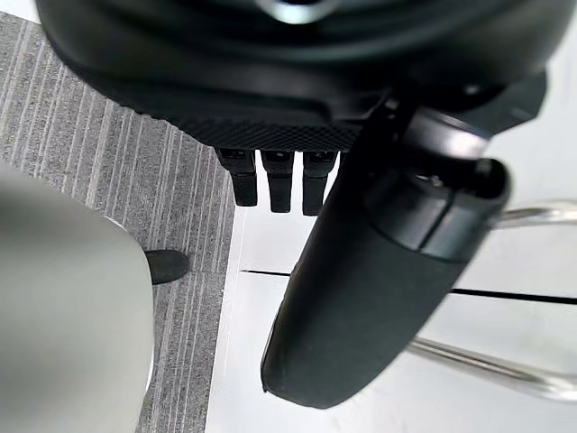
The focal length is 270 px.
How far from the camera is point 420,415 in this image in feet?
0.484

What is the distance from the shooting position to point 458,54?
3.8 centimetres

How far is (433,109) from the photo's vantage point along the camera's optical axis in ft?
0.133

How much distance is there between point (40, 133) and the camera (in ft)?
1.568

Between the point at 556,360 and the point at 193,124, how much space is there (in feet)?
0.480

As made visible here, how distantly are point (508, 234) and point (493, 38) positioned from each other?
0.108 meters

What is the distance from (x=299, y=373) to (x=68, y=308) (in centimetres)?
5.9

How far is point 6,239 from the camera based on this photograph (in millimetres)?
88

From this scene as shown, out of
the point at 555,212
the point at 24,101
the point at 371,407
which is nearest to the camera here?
the point at 555,212

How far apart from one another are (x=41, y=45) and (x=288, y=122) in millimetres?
719

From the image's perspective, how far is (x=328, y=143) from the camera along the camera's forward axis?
0.081m

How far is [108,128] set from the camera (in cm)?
52.9

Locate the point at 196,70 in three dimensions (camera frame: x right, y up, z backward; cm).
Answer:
(-1.7, 2.6, -4.3)

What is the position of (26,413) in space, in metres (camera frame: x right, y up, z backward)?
(-0.050, -0.033, -0.047)

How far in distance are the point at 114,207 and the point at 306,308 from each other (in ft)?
1.954

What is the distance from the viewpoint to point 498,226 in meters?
0.123

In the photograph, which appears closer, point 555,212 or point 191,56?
point 191,56

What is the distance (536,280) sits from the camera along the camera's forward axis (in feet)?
0.355

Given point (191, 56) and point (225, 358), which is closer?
point (191, 56)

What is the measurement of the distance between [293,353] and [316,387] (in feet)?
0.053

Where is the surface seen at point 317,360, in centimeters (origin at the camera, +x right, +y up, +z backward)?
(0.4, -3.0, -6.2)

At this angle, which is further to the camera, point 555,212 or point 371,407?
point 371,407

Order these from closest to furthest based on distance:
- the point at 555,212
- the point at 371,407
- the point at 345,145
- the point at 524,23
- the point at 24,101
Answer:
1. the point at 524,23
2. the point at 345,145
3. the point at 555,212
4. the point at 371,407
5. the point at 24,101
